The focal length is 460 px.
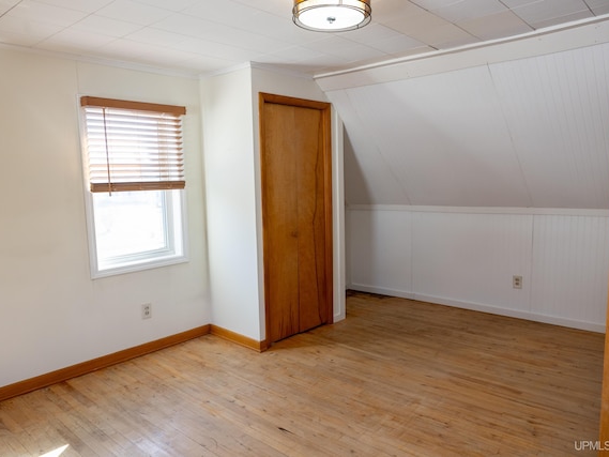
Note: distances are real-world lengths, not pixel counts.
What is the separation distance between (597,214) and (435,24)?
7.43 feet

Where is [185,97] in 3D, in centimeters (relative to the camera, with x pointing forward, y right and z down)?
(355, -93, -102)

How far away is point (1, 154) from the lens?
105 inches

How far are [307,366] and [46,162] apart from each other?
2184mm

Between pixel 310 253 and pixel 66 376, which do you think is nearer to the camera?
pixel 66 376

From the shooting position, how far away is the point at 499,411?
8.39 feet

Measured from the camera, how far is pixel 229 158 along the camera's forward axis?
3475mm

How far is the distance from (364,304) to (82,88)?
10.4ft

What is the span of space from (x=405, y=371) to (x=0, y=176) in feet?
9.24

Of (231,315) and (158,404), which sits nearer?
(158,404)

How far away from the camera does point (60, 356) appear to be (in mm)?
2999

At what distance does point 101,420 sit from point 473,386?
2.21 m

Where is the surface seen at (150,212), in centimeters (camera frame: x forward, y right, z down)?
(354, -120, -13)

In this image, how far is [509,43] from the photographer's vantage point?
278 cm

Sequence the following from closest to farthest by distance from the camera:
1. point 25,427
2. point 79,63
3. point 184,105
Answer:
point 25,427, point 79,63, point 184,105

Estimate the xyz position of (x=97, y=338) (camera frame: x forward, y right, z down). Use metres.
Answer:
(3.18, -1.45, 0.77)

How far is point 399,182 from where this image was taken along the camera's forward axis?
4.47 meters

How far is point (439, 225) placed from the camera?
4532 mm

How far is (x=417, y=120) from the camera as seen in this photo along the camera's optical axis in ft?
12.0

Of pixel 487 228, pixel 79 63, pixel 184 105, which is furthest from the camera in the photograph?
pixel 487 228

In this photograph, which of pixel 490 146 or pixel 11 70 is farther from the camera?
pixel 490 146

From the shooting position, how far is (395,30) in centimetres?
254

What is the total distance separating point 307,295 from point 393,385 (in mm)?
1181
